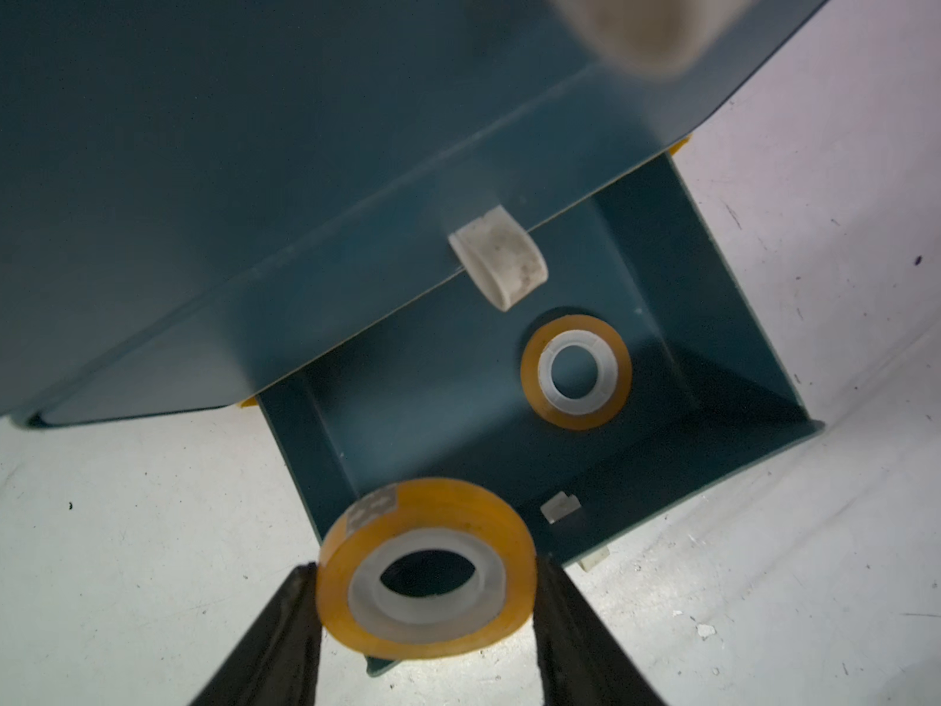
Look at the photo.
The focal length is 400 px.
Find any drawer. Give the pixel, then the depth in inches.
(676, 470), 6.6 inches
